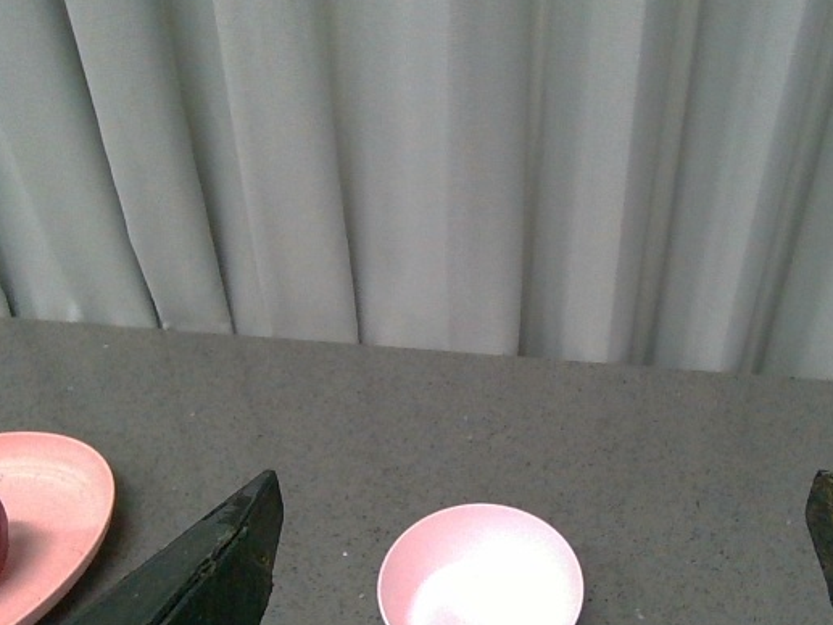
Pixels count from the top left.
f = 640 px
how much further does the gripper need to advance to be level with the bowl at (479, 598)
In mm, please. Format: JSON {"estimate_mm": 203}
